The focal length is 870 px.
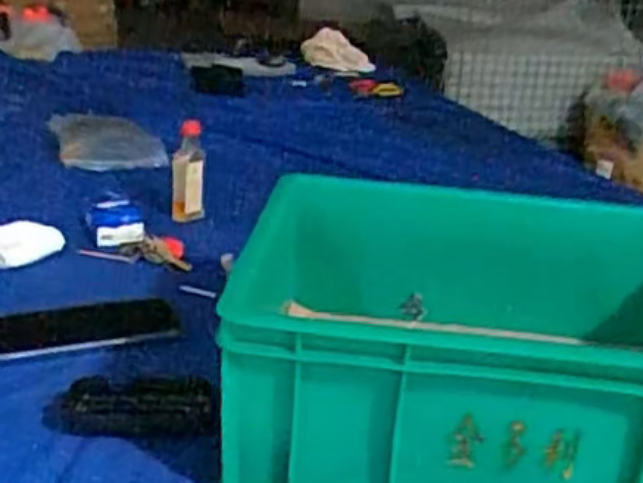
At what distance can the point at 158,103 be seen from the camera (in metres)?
1.63

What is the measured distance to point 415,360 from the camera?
534 millimetres

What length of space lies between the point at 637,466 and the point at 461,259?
31.7cm

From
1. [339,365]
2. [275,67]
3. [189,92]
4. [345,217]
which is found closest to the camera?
[339,365]

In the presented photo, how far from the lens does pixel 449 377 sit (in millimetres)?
539

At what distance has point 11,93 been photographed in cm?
149.6

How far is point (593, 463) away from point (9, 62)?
1.38 metres

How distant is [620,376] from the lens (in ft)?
1.73

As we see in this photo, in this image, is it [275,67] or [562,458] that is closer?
[562,458]

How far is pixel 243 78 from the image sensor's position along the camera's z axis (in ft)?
5.50

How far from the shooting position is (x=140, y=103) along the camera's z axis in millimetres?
1563

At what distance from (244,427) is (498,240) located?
349 millimetres

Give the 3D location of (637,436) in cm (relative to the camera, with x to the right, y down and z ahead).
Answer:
(20.3, 12.5, 55.4)

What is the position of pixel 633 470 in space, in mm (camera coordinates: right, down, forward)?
(204, 150, 564)

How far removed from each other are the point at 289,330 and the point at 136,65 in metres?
1.12

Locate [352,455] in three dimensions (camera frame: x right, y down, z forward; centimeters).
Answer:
(2.0, 14.1, 57.3)

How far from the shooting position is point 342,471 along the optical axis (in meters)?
0.58

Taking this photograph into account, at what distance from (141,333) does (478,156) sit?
1228mm

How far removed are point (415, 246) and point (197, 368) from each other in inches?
9.89

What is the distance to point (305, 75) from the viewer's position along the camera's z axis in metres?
1.82

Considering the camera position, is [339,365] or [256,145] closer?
[339,365]

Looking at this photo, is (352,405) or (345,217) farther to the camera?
(345,217)

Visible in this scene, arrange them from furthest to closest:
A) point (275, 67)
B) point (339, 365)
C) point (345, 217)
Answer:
point (275, 67), point (345, 217), point (339, 365)
